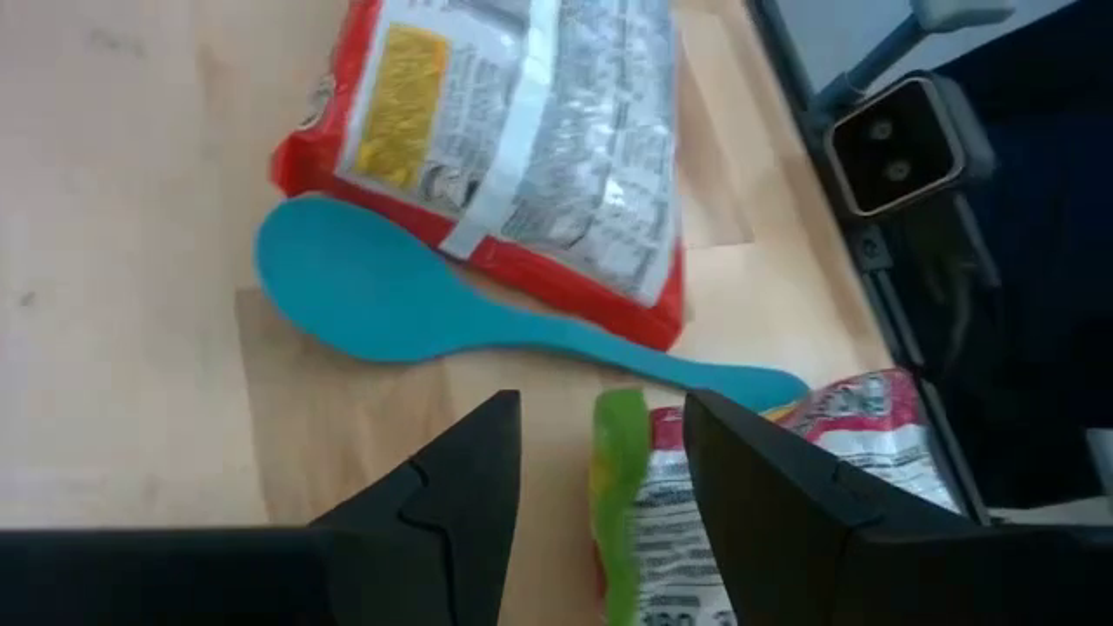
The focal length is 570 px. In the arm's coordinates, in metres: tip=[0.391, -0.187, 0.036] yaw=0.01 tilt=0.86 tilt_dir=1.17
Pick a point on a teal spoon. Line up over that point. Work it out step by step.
Teal spoon: at (418, 313)
Where the gripper would land: (524, 457)
Error right in the picture ≈ -0.034 m
Error up in the picture ≈ 0.030 m
Picture right, in the arm's axes = (cos(yaw), sin(yaw)) = (cos(0.01), sin(0.01)) = (1.000, 0.010)
Picture up, in the arm's axes = (-sin(yaw), cos(yaw)) = (-0.010, 1.000)
Move = error right * picture right + error up * picture up = -0.034 * (1.000, 0.010) + 0.030 * (-0.010, 1.000) = (-0.034, 0.030) m
Goal = tip + move = (0.391, -0.187) + (-0.034, 0.030) = (0.357, -0.157) m
Length of the move = sqrt((-0.034)^2 + 0.030^2) = 0.045 m
Already lined up (within 0.02 m)? 0.045 >= 0.02, so no
